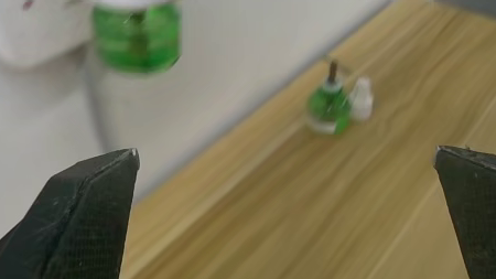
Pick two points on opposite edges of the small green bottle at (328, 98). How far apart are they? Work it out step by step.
Physical size ≈ 3.6 cm
Opposite edges: (310, 98), (346, 98)
Apparent size = 346 − 310 = 36 px
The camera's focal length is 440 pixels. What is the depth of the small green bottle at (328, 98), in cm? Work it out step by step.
Distance from the camera = focal length × physical size ÷ apparent size = 440 × 3.6 ÷ 36 = 44.0 cm
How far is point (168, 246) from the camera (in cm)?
34.7
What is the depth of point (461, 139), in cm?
41.8
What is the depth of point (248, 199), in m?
0.378
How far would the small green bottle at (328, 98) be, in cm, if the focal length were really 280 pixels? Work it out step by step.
Distance from the camera = focal length × physical size ÷ apparent size = 280 × 3.6 ÷ 36 = 28.0 cm
